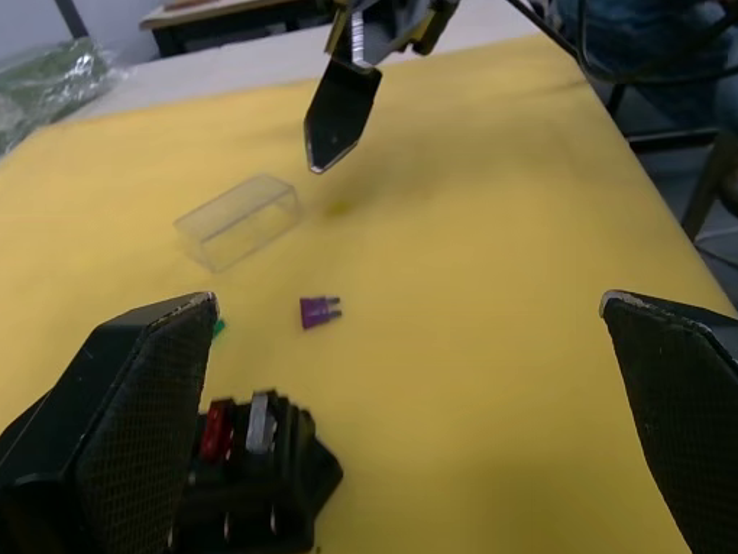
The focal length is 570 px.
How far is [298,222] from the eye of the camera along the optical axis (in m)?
0.327

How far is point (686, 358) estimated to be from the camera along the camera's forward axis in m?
0.077

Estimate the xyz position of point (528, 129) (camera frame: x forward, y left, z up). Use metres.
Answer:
(0.351, -0.098, 0.091)

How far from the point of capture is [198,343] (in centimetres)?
9.4

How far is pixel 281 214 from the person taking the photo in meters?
0.334

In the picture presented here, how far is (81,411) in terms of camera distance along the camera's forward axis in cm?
6.2

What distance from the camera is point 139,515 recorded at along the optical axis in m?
0.068

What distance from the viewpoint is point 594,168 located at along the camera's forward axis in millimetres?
300

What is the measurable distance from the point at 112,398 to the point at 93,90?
78.8 centimetres

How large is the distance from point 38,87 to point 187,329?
738mm

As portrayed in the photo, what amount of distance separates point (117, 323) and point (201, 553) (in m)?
0.118

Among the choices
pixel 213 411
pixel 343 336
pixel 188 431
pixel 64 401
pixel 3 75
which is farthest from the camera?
pixel 3 75

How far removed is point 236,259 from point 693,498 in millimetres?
266

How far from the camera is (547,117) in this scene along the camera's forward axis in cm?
35.9

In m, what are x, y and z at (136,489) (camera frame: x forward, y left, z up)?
(0.068, 0.028, -0.026)

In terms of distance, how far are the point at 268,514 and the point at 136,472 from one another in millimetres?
110

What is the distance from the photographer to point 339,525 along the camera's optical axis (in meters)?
0.183

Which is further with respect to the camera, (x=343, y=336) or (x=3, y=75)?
(x=3, y=75)

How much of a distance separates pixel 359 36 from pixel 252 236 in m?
0.139

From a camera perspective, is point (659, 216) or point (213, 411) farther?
point (659, 216)

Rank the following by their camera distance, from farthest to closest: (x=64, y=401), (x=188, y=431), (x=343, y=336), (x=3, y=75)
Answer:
(x=3, y=75) → (x=343, y=336) → (x=188, y=431) → (x=64, y=401)

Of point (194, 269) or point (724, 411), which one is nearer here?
point (724, 411)

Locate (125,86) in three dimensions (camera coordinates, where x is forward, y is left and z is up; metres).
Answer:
(0.740, 0.323, 0.253)
